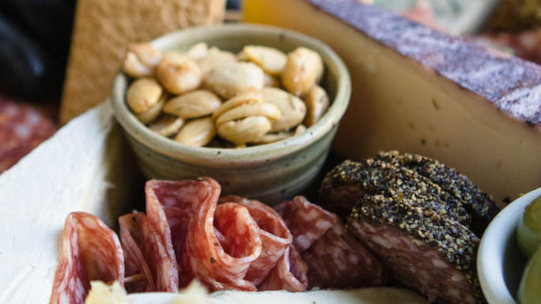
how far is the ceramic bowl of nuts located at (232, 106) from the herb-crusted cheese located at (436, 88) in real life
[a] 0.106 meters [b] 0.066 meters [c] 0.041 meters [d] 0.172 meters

b

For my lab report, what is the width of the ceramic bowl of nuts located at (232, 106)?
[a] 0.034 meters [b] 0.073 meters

b

